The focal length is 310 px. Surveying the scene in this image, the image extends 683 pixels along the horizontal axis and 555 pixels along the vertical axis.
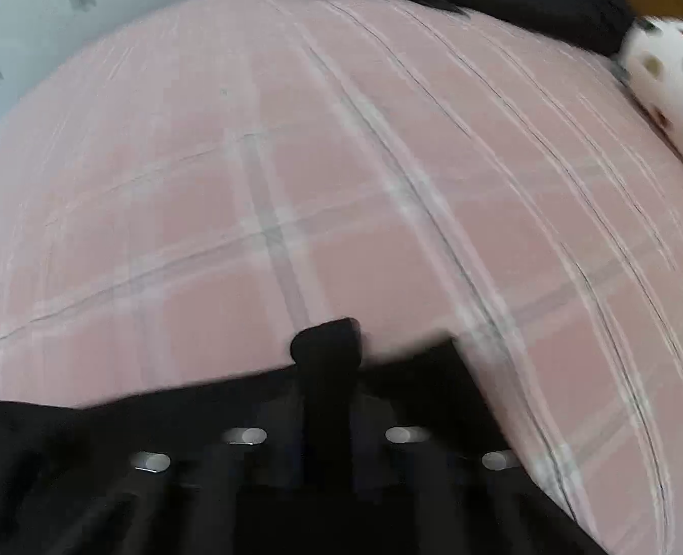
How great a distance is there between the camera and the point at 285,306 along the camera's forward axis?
0.151 meters

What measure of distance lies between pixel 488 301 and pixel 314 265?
0.301ft

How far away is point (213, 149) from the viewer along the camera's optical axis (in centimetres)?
20.7

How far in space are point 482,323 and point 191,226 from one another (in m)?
0.173

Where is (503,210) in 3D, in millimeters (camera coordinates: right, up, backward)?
(101, 43, -175)

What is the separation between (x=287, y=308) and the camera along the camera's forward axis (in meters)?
0.151

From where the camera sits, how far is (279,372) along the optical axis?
135 mm

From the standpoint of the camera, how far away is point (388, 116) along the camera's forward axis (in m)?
0.219

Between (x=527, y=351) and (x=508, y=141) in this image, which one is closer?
(x=527, y=351)

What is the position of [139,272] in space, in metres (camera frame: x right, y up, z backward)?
(-0.122, 0.005, -0.163)

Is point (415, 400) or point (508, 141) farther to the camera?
point (508, 141)

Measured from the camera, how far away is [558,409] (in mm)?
119

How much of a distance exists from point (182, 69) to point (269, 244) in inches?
13.32

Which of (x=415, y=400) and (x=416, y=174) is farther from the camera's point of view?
(x=416, y=174)

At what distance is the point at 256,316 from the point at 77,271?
0.147 metres

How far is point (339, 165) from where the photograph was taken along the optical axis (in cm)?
19.3

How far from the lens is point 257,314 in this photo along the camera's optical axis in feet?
0.491

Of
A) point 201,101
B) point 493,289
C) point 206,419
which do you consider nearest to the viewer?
point 206,419

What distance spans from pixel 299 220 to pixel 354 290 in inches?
2.08

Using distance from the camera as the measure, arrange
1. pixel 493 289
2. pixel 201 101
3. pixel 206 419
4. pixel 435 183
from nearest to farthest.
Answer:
pixel 206 419, pixel 493 289, pixel 435 183, pixel 201 101

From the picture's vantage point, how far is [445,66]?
269mm

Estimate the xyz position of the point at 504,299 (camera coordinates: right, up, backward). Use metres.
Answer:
(0.085, -0.010, -0.148)

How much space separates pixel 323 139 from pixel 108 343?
0.633ft
